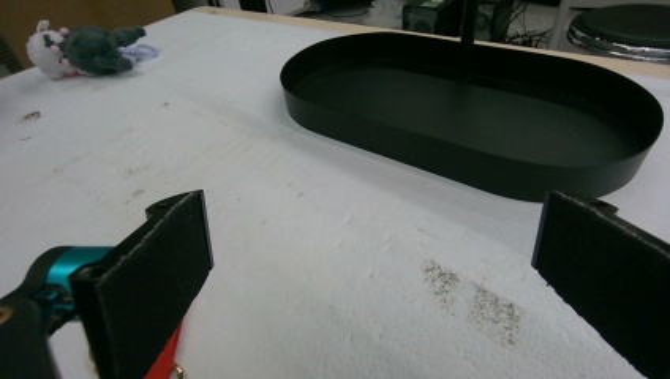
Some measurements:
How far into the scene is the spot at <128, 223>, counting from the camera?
about 24 cm

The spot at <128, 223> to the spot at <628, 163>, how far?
about 31 cm

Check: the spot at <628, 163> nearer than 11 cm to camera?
no

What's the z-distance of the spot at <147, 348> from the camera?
about 7 cm

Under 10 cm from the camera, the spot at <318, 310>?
no

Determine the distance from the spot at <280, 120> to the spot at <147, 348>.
about 26 cm

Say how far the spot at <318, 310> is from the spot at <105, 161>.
about 24 cm

